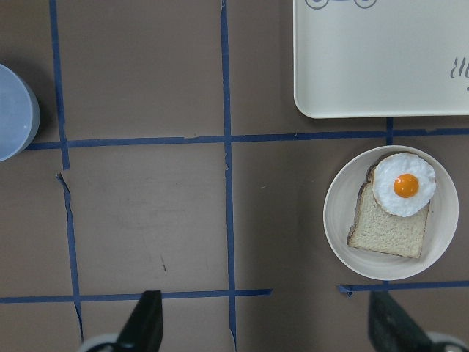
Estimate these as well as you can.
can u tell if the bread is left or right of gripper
right
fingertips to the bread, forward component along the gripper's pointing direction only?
33.9 cm
